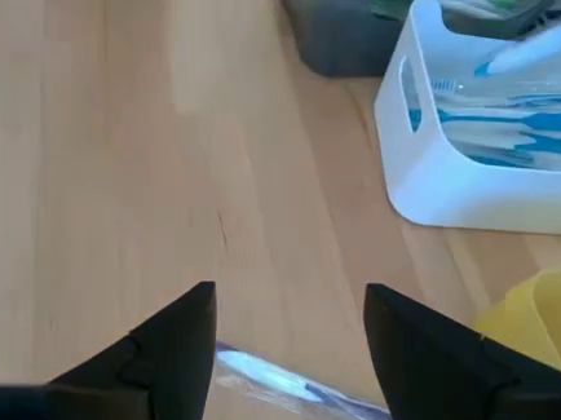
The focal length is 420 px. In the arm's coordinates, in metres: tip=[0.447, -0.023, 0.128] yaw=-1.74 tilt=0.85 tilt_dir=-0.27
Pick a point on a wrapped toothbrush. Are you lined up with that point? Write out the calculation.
Wrapped toothbrush: at (288, 385)
Spot straight below the gripper: (245, 379)
Gap right in the picture ≈ 0.023 m
Gap up in the picture ≈ -0.003 m
Picture right, in the arm's axes = (cos(yaw), sin(yaw)) = (cos(-1.74), sin(-1.74)) = (-0.168, -0.986)
Picture up, in the arm's axes = (-sin(yaw), cos(yaw)) = (0.986, -0.168)
Move = gap right × picture right + gap up × picture up = 0.023 × (-0.168, -0.986) + (-0.003) × (0.986, -0.168) = (-0.007, -0.022) m
Target = tip + move = (0.447, -0.023) + (-0.007, -0.022) = (0.440, -0.045) m
Distance to move = √((-0.007)² + (-0.022)²) = 0.023 m
Lined up (within 0.02 m)? 0.023 ≥ 0.02, so no
